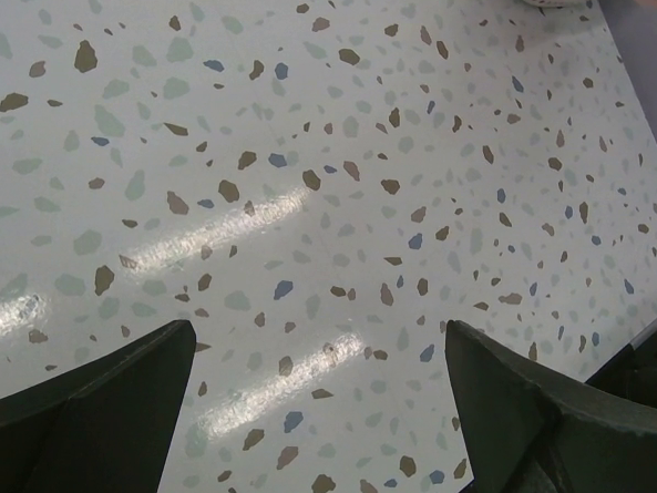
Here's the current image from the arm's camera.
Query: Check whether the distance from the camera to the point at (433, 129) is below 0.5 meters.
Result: Yes.
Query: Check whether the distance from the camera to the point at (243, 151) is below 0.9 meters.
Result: Yes.
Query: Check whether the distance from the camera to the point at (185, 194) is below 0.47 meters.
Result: Yes.
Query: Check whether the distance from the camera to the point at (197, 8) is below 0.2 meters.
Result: No.
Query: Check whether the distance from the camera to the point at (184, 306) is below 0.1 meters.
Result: No.
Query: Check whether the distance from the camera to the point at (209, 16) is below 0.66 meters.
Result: Yes.
